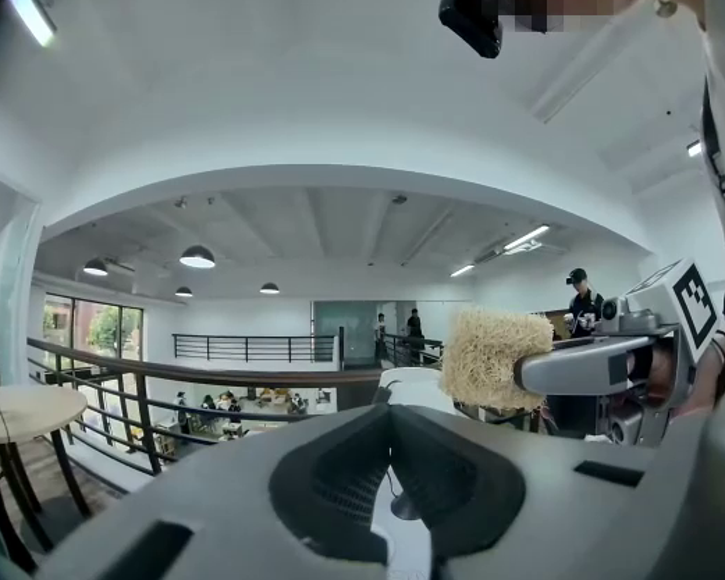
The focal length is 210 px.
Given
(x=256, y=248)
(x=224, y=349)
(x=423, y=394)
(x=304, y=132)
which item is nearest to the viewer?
(x=423, y=394)

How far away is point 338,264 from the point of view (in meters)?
7.079

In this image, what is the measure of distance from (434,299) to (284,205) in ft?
18.394

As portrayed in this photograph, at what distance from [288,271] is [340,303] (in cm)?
204.4

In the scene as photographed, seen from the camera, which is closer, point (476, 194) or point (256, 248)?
point (476, 194)

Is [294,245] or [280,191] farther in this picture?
[294,245]

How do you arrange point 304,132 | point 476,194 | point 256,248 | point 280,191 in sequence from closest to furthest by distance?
point 304,132
point 476,194
point 280,191
point 256,248

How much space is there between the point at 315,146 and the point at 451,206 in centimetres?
340.6

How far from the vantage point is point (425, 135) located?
4.089 ft

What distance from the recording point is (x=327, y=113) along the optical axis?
4.010 feet

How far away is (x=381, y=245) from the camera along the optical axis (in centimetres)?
594.6

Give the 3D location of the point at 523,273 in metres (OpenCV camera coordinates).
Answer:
(4.588, -0.535, 4.984)

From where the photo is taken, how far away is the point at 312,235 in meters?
5.507

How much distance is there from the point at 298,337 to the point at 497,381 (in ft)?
23.504

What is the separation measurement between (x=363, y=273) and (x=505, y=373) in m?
7.027

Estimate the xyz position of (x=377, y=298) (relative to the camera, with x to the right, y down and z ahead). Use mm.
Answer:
(513, 280, 7061)

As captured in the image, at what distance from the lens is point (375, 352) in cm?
691.2

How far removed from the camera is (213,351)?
6.550 m

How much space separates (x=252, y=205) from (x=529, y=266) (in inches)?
278.28

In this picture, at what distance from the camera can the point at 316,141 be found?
1175 mm

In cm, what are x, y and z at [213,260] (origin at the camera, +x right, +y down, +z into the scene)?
(-224.3, -45.5, 285.3)

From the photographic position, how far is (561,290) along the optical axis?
3.815m

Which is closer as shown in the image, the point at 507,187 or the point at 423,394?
the point at 423,394
